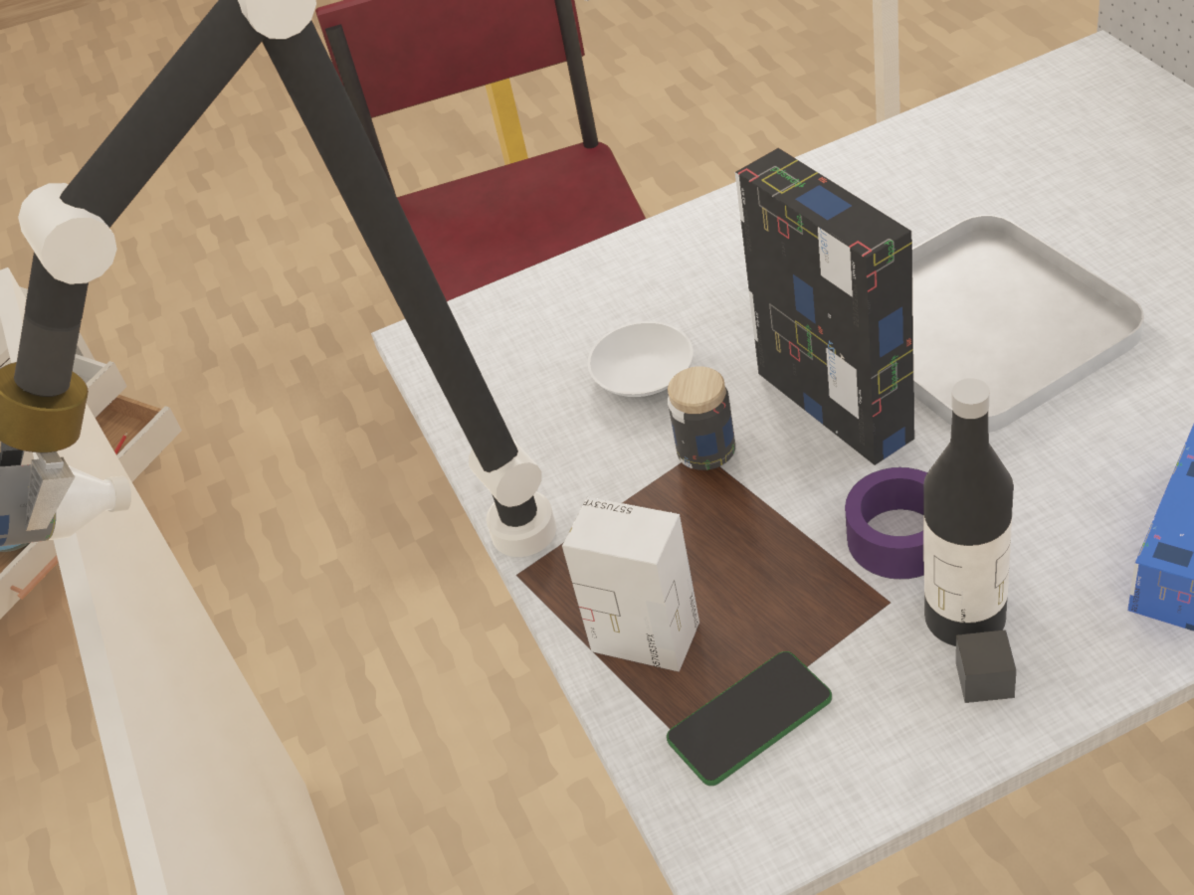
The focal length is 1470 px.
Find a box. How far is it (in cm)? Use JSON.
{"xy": [633, 582], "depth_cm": 133.3}
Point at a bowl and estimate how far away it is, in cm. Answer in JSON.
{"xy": [639, 358], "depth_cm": 173.0}
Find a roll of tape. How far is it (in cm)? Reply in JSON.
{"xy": [876, 502], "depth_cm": 149.6}
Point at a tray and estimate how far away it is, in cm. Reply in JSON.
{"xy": [1010, 318], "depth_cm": 167.6}
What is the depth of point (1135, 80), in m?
1.957
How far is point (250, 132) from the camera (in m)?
3.782
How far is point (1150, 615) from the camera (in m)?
1.368
